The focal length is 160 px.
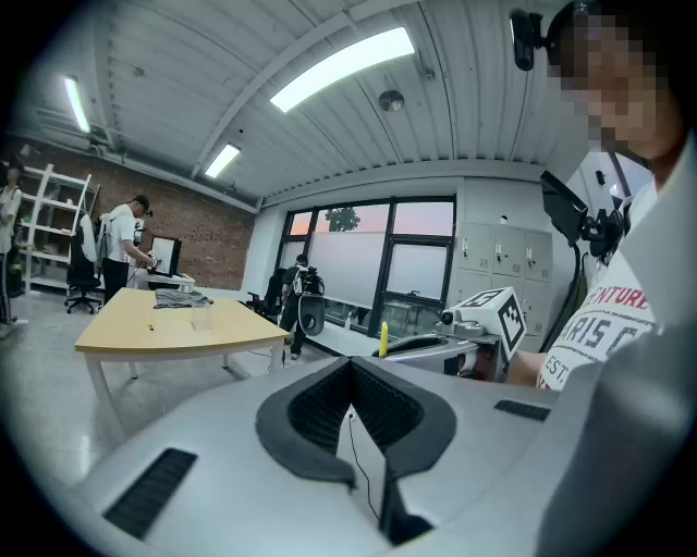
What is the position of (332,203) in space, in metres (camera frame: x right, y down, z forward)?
(-0.353, -1.533, 3.190)

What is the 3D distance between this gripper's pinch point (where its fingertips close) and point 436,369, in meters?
0.089

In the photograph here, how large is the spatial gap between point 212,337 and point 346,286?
7.390 ft

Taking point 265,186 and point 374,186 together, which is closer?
point 374,186

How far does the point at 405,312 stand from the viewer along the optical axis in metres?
2.263

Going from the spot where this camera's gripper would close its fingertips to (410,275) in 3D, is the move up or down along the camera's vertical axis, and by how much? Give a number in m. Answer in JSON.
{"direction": "up", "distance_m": 0.094}

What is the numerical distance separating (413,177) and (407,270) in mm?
1336

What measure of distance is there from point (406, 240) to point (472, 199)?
105.5 centimetres

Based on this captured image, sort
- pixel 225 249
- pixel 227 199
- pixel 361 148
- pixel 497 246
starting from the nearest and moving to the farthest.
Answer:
pixel 497 246 < pixel 361 148 < pixel 227 199 < pixel 225 249

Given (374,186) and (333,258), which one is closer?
(374,186)

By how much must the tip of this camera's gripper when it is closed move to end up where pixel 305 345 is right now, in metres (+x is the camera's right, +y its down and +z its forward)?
(-0.759, 1.080, 2.510)

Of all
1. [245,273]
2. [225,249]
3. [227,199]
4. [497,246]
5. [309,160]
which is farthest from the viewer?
[245,273]

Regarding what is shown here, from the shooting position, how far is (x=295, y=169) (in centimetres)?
259.1

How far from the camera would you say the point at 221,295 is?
3623 millimetres

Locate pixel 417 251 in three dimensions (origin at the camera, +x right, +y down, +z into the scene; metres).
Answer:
(0.988, -0.392, 2.286)

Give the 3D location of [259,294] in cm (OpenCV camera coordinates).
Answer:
(-212.7, 37.2, 359.3)

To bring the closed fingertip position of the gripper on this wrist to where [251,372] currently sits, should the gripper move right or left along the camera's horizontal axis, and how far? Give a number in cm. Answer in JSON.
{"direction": "left", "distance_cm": 106.2}

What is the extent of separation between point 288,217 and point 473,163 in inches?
153.77

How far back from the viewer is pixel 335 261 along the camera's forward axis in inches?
117.20

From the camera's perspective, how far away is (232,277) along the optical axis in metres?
3.850

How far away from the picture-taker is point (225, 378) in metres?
1.225

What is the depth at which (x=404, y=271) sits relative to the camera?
2.351 m

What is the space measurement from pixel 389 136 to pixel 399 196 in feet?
3.246

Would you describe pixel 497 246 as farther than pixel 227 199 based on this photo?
No

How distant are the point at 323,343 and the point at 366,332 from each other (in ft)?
2.401

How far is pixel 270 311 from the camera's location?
2.745 metres

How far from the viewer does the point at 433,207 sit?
2223 mm
